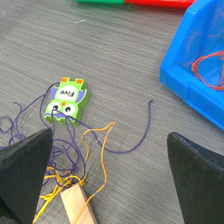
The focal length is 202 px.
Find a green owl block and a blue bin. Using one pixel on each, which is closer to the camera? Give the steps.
Green owl block: at (65, 100), depth ≈ 28.5 cm
Blue bin: at (217, 100), depth ≈ 20.9 cm
Comparison: 20.9 < 28.5
Closer: blue bin
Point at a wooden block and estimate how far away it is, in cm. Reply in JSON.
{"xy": [77, 205], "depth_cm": 22.5}
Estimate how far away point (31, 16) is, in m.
0.41
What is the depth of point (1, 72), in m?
0.35
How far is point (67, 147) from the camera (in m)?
0.27
